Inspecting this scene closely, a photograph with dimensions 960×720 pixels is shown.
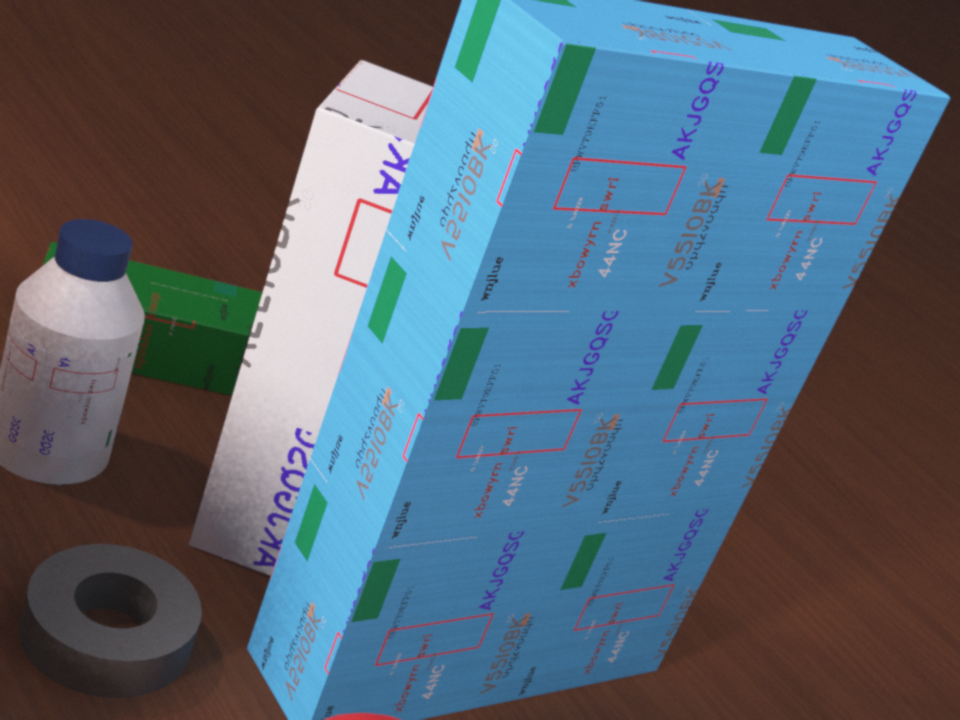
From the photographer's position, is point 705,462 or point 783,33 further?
point 705,462

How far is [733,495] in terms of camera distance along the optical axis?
610 mm

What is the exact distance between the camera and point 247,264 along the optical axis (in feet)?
2.86

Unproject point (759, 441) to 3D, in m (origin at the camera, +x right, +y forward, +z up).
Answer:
(0.115, 0.596, -0.034)

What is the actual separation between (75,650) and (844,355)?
0.68 meters

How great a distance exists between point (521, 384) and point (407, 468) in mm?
49

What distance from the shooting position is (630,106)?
448 millimetres

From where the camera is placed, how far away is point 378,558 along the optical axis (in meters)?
0.51

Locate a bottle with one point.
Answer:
(69, 357)

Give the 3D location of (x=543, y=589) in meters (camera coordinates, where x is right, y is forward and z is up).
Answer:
(0.025, 0.576, -0.091)

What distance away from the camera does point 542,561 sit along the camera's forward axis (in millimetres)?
565

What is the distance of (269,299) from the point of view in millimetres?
571

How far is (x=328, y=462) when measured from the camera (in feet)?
1.74

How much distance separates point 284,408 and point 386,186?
108 millimetres

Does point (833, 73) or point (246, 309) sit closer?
point (833, 73)

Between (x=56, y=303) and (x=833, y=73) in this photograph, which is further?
(x=56, y=303)

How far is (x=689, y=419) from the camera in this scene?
56.1 cm

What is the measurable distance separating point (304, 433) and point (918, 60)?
170.4 centimetres
